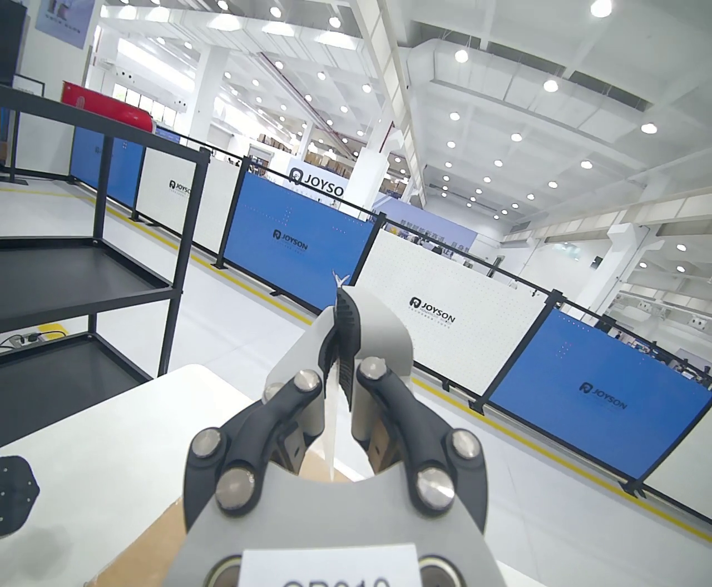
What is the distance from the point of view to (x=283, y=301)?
283.3 centimetres

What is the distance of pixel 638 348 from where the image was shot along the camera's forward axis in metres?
1.861

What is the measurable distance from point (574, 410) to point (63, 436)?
2861mm

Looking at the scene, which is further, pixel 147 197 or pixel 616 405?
pixel 147 197

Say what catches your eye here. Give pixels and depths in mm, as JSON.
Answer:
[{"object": "box", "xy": [149, 544], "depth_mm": 208}]

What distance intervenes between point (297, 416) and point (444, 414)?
7.363ft

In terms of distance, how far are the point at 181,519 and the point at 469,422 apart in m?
2.242

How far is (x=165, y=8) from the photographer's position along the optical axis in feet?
12.616

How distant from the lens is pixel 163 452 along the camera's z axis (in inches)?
17.20

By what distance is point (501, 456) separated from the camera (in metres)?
1.818

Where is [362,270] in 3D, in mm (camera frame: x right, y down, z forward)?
(118, -153, 2380)

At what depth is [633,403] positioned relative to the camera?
188.9 cm

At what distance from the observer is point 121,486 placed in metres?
0.366

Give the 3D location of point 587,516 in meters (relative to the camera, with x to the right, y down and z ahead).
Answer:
(1.525, 1.440, 1.560)

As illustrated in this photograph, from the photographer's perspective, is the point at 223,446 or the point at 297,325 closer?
the point at 223,446

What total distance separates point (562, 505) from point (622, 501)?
0.770 metres

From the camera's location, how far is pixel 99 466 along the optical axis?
0.377 metres

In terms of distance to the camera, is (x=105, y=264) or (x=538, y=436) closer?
(x=105, y=264)
